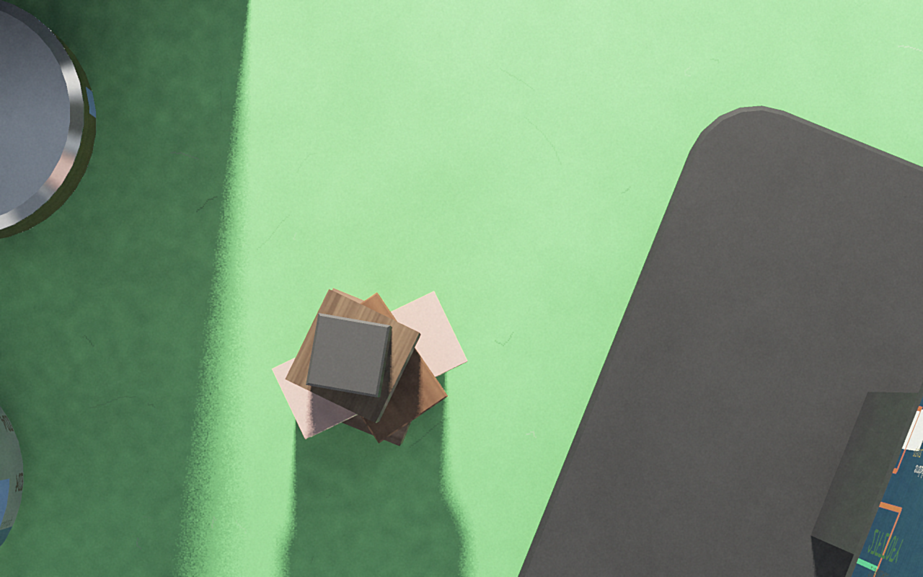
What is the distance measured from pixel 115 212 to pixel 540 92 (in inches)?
6.30

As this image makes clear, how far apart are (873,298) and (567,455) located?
0.403 ft

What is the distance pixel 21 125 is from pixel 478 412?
0.191 meters

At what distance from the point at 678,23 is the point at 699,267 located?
90 mm

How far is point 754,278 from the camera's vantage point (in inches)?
31.34

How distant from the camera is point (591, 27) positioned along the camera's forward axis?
2.657 ft

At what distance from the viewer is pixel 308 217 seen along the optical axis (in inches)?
31.77

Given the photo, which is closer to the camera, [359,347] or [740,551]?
[359,347]

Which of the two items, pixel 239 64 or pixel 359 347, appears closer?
pixel 359 347

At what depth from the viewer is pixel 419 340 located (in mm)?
730

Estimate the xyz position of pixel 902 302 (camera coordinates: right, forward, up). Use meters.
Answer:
(0.157, 0.796, -0.005)

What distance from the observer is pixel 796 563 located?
2.597ft

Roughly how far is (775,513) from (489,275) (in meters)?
0.133

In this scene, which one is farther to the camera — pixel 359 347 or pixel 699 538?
pixel 699 538

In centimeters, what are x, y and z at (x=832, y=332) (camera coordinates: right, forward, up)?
(13.2, 79.5, -1.6)

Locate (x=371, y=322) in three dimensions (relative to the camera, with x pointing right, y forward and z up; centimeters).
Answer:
(-2.7, 68.1, -1.0)

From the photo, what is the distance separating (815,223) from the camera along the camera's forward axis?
79.7 centimetres

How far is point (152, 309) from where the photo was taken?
31.71 inches

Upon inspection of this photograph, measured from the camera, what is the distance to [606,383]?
79.4 cm

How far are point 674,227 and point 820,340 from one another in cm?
6.6

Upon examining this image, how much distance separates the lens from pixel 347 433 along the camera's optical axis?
804 millimetres
